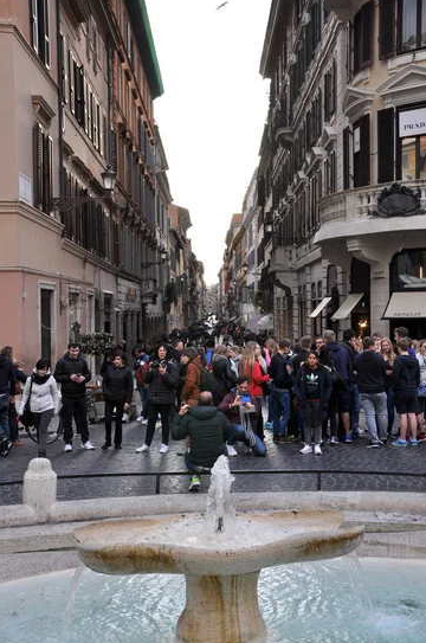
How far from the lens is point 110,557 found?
5144mm

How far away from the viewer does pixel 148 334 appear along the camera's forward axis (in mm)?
50838

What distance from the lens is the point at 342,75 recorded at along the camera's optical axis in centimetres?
2378

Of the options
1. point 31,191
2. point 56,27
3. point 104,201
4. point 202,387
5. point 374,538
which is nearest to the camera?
point 374,538

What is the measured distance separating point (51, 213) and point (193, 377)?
9165 millimetres

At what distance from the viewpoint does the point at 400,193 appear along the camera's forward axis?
65.7ft

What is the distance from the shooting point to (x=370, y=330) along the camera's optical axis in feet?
71.9

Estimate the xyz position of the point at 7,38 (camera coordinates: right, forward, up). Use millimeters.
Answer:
(-4150, 15481, 5717)

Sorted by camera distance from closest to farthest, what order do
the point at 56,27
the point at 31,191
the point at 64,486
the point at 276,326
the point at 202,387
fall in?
the point at 64,486, the point at 202,387, the point at 31,191, the point at 56,27, the point at 276,326

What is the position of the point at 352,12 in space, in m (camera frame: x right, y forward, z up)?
(4.01, 22.20, 8.92)

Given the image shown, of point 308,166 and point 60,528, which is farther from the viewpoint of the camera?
point 308,166

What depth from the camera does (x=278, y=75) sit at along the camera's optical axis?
44370 millimetres

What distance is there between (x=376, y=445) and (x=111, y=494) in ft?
16.0

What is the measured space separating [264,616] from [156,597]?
1011mm

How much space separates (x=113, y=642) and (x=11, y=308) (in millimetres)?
10885

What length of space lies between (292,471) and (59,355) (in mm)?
12898

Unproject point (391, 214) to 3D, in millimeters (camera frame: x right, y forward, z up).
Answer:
(4685, 20245, 2802)

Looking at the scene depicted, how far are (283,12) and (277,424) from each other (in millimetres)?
30270

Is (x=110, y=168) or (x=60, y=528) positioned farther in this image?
(x=110, y=168)

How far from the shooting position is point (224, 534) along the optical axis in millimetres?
5596

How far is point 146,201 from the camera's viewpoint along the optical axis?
48.7 meters

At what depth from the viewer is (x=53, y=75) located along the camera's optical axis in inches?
783

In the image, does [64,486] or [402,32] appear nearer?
[64,486]
